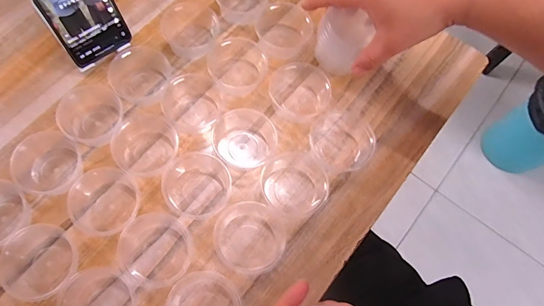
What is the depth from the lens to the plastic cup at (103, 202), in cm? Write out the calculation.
Edges: (67, 202), (139, 202)
Physical span across the line of sight ≈ 7.4 cm
Span in pixels = 139 − 67 = 72 px
Focal length ≈ 340 px
Depth = focal length × physical span / span in pixels = 340 × 7.4 / 72 = 34.9 cm
